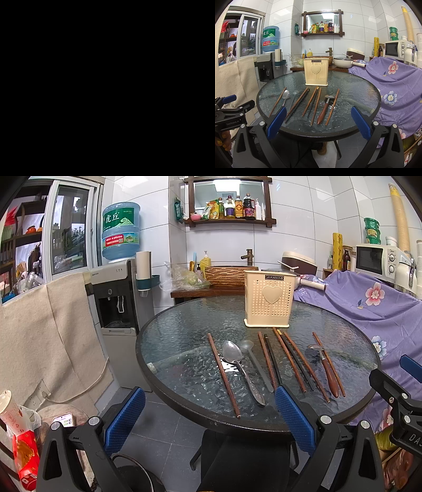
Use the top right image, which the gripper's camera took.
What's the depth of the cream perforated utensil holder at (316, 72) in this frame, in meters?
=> Approximately 0.440 m.
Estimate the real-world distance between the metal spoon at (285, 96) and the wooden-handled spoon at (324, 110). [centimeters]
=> approx 18.7 cm
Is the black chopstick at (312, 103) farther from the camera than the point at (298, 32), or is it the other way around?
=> The point at (298, 32), I'd say.
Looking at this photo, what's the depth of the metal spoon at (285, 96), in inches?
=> Depth: 13.1 in.
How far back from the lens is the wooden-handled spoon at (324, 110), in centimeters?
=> I'd say 24.7 cm.
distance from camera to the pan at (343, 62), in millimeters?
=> 929 mm, roughly.
